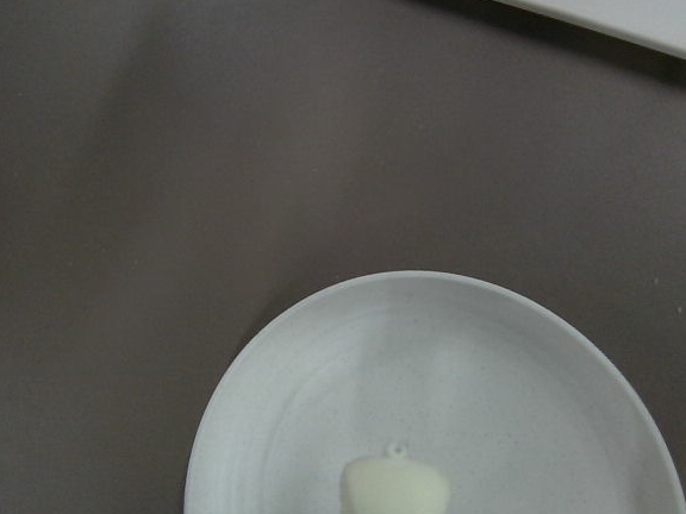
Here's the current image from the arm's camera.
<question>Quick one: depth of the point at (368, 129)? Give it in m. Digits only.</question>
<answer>0.28</answer>
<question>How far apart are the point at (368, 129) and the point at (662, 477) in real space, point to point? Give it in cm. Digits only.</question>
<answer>20</answer>
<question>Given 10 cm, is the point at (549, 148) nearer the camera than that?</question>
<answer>No</answer>
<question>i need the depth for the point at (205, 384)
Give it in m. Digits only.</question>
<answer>0.28</answer>
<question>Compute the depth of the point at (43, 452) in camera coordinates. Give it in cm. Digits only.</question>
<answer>30</answer>
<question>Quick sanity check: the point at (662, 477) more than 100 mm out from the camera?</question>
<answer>Yes</answer>
